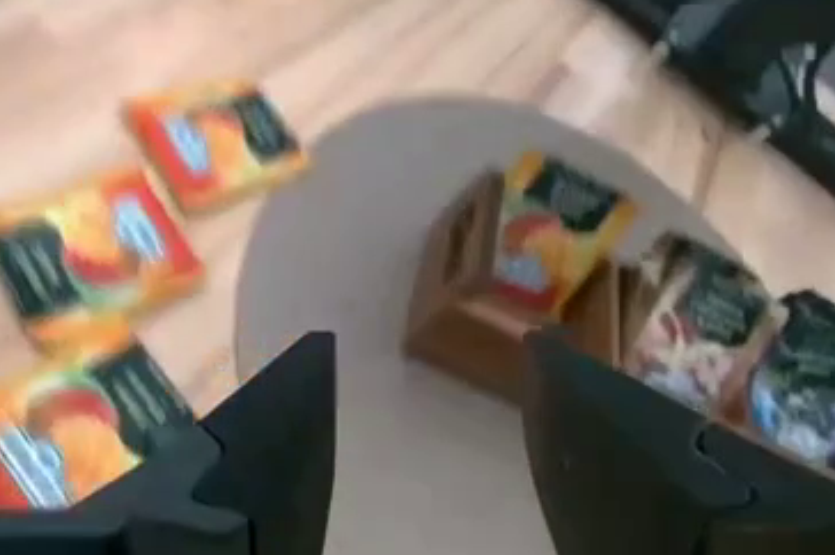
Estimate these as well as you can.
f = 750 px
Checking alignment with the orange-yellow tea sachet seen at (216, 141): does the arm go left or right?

left

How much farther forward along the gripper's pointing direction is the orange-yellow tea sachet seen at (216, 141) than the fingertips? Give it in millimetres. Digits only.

260

